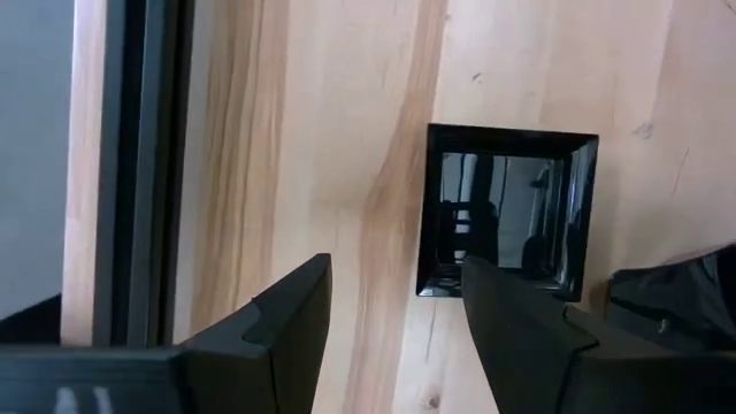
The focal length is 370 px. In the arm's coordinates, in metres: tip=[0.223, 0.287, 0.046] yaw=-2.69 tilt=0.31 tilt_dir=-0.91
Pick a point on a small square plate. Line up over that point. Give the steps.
Small square plate: pixel (505, 212)
Spot straight below the gripper: (403, 253)
Gap right in the picture ≈ 0.039 m
Gap up in the picture ≈ 0.017 m
Picture right, in the arm's axes = (cos(yaw), sin(yaw)) = (cos(-2.69), sin(-2.69)) = (-0.900, -0.436)
Picture up, in the arm's axes = (-sin(yaw), cos(yaw)) = (0.436, -0.900)
Move = gap right × picture right + gap up × picture up = 0.039 × (-0.900, -0.436) + 0.017 × (0.436, -0.900) = (-0.028, -0.032) m
Goal = tip + move = (0.223, 0.287) + (-0.028, -0.032) = (0.195, 0.255) m
Length of the move = √((-0.028)² + (-0.032)²) = 0.043 m
Lined up to begin with (within 0.02 m)? 0.043 ≥ 0.02, so no
